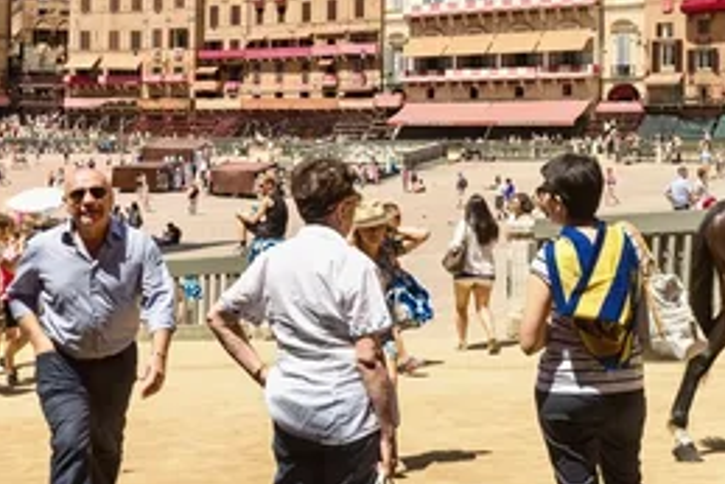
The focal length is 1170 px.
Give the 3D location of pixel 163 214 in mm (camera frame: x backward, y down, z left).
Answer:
(-42520, -1046, 6901)

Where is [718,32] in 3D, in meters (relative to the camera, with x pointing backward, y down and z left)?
(-60.90, -11.23, -19.10)

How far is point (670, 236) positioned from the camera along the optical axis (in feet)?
44.2

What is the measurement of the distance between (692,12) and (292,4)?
28879 mm

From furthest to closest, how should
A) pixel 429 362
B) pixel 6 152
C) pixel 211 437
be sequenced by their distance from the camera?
pixel 6 152
pixel 429 362
pixel 211 437

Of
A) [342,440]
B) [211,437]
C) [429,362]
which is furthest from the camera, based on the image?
[429,362]

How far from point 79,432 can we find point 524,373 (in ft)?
21.3

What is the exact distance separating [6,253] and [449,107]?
198ft

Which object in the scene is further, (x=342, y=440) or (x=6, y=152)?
(x=6, y=152)

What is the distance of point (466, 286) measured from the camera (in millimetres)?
12730

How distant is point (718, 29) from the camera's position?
200 feet

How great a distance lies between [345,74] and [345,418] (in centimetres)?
7443

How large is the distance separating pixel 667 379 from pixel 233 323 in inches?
248

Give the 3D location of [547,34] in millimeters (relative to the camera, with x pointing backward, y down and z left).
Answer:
(-68493, -12299, -10959)

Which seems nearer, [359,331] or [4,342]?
[359,331]

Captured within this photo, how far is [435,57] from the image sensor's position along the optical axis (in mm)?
73136

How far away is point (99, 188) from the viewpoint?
5.16 m

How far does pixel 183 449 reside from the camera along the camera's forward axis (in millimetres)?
8120

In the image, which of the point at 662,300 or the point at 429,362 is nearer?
the point at 662,300

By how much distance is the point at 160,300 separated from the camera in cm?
537

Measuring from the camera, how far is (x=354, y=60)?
77321 mm

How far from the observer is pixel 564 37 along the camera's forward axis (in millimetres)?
67658

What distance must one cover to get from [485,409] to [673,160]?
131 ft
